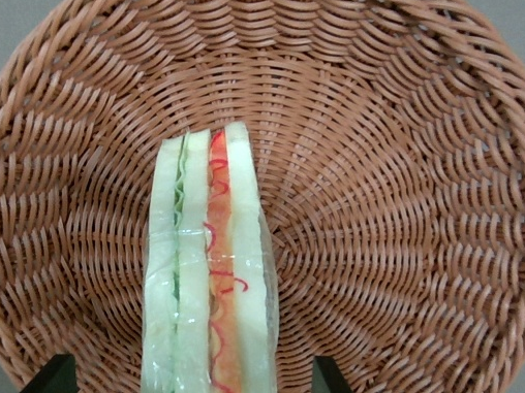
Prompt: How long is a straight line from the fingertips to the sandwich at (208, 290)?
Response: 3 cm

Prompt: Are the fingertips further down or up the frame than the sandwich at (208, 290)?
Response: down

